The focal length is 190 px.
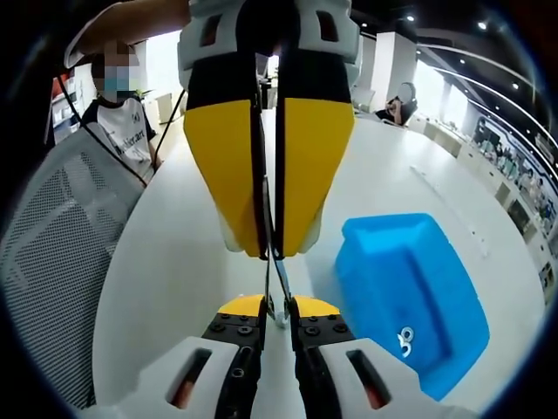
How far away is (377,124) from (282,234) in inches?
33.74

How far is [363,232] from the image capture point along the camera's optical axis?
0.149m

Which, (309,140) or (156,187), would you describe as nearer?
(309,140)

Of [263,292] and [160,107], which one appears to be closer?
[263,292]

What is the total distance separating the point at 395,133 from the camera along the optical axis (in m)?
0.601

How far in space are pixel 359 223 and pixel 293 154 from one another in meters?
0.118

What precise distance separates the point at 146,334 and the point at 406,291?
0.252m

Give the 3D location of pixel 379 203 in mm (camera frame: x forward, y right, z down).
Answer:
(250, 149, -15)

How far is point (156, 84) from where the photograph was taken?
2382 mm

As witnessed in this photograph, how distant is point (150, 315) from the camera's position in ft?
0.380

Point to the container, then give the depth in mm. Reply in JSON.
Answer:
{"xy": [410, 263], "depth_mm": 169}

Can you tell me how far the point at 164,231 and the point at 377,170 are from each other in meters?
0.379

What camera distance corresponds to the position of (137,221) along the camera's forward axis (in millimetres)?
195

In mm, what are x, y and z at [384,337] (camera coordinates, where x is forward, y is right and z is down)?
(86, 67, 81)

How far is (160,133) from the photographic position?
2.494 m

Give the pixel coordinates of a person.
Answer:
(118, 105)

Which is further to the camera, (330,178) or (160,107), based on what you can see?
(160,107)

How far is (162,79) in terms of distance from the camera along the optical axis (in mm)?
2405

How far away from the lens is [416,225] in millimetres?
162
